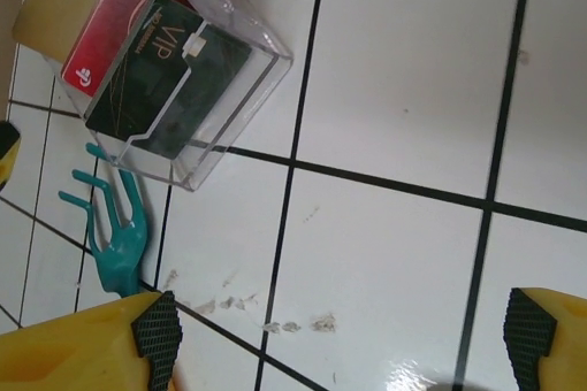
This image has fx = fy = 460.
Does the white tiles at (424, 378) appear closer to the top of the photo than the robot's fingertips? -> No.
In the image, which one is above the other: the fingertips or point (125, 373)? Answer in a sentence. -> The fingertips appear above point (125, 373) in the image.
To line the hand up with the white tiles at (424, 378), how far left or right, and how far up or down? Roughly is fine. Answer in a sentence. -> Before approaching the white tiles at (424, 378), the arm must first move 3 centimetres right and 9 centimetres down.
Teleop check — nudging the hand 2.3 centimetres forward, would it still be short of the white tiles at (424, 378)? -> yes
